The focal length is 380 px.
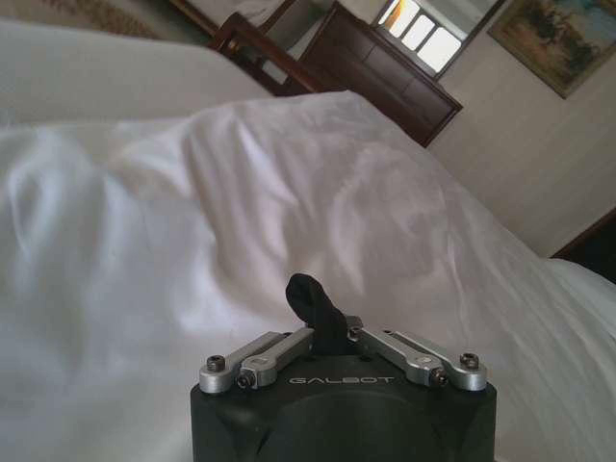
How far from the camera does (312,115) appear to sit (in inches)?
30.56

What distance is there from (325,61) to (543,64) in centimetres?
166.0

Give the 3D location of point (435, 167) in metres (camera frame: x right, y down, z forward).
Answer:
(0.413, -0.225, 1.256)

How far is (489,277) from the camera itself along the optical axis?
2.232ft

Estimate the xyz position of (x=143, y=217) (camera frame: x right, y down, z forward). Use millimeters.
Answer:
(-104, -12, 236)

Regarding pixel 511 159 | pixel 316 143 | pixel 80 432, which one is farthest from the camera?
pixel 511 159

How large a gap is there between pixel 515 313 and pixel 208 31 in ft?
9.023

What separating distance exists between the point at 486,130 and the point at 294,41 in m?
1.711

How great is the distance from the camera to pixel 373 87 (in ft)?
9.138

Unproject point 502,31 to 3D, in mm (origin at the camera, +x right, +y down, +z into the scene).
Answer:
(1451, -1546, 2847)

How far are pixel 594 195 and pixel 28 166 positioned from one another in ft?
12.642

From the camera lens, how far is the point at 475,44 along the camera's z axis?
2921mm

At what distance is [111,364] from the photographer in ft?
0.598

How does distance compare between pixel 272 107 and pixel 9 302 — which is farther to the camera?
pixel 272 107

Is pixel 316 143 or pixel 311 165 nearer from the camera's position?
pixel 311 165

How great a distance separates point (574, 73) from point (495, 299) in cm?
311.4

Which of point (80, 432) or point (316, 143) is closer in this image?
point (80, 432)

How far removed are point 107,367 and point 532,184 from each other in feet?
11.956

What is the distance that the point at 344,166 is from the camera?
0.611 meters

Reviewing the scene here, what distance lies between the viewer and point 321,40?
2.747m

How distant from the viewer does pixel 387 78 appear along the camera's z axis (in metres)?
2.744

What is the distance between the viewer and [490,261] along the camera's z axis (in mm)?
777

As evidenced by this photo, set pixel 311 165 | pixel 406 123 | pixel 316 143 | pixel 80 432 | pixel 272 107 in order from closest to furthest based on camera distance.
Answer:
1. pixel 80 432
2. pixel 311 165
3. pixel 316 143
4. pixel 272 107
5. pixel 406 123
